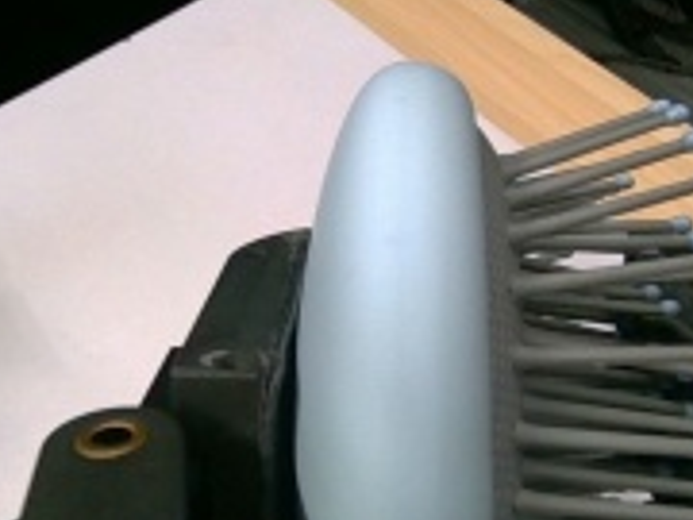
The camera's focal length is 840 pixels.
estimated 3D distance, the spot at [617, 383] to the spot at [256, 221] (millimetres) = 381
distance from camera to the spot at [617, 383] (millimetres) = 86
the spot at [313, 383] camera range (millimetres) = 73
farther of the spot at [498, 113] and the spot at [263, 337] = spot at [498, 113]
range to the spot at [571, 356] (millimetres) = 84
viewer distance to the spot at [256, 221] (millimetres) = 457
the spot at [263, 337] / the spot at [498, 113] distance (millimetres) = 451
